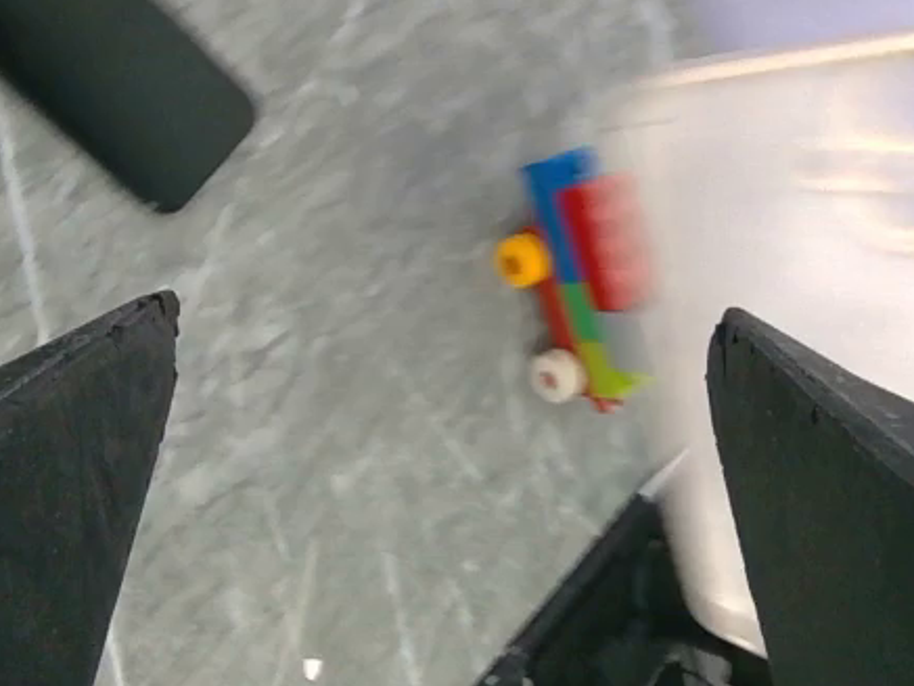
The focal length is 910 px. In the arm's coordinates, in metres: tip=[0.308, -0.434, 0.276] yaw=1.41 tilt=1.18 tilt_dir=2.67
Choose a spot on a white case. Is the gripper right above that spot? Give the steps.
White case: pixel (871, 176)
Where the gripper would land: (71, 358)
Error right in the image ≈ 0.070 m
Error up in the image ≈ 0.028 m
Image right, in the arm's axes = (cos(yaw), sin(yaw)) = (cos(1.41), sin(1.41)) = (0.160, 0.987)
Image up, in the arm's axes = (-sin(yaw), cos(yaw)) = (-0.987, 0.160)
Move = error right · image right + error up · image up = 0.070 · (0.160, 0.987) + 0.028 · (-0.987, 0.160) = (-0.016, 0.074) m
New position = tip + move = (0.308, -0.434) + (-0.016, 0.074) = (0.292, -0.360) m
Distance to move = √((-0.016)² + 0.074²) = 0.076 m
Lined up (within 0.02 m)? 0.076 ≥ 0.02, so no
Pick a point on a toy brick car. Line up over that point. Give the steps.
Toy brick car: pixel (569, 260)
Where the gripper would land: (71, 358)
Error right in the image ≈ 0.222 m
Error up in the image ≈ 0.055 m
Image right, in the arm's axes = (cos(yaw), sin(yaw)) = (cos(1.41), sin(1.41)) = (0.160, 0.987)
Image up, in the arm's axes = (-sin(yaw), cos(yaw)) = (-0.987, 0.160)
Move = error right · image right + error up · image up = 0.222 · (0.160, 0.987) + 0.055 · (-0.987, 0.160) = (-0.019, 0.228) m
New position = tip + move = (0.308, -0.434) + (-0.019, 0.228) = (0.289, -0.206) m
Distance to move = √((-0.019)² + 0.228²) = 0.229 m
Already lined up (within 0.02 m)? 0.229 ≥ 0.02, so no
